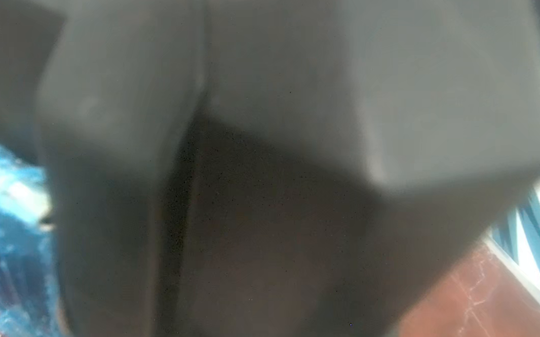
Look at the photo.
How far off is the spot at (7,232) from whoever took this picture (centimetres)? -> About 5.1 cm.
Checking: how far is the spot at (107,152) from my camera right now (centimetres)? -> That's 3.0 cm.
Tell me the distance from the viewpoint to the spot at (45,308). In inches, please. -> The spot at (45,308) sits about 2.4 in away.
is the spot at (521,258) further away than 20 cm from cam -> yes
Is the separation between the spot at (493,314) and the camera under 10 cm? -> no
